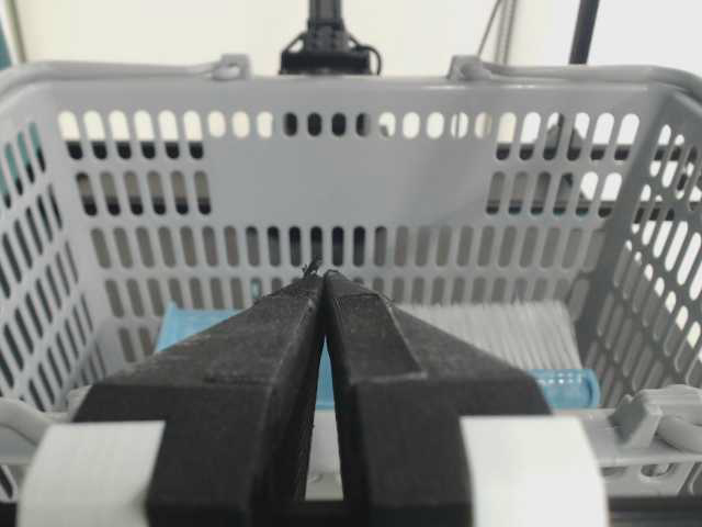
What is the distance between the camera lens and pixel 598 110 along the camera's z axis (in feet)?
1.261

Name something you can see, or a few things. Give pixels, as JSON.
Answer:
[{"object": "basket", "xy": [362, 165]}]

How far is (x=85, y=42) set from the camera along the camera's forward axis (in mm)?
941

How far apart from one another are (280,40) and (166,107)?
623mm

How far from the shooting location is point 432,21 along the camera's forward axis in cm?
94.3

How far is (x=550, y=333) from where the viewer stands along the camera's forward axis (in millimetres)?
465

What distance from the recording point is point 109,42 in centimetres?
94.3

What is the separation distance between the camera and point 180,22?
3.062 ft

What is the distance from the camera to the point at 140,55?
3.132 ft

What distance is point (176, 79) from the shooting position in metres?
0.360

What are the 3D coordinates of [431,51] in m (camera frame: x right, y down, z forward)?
(0.129, -0.288, 0.965)

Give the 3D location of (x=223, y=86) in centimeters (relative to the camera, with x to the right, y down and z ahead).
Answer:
(-6.0, -8.9, 36.1)
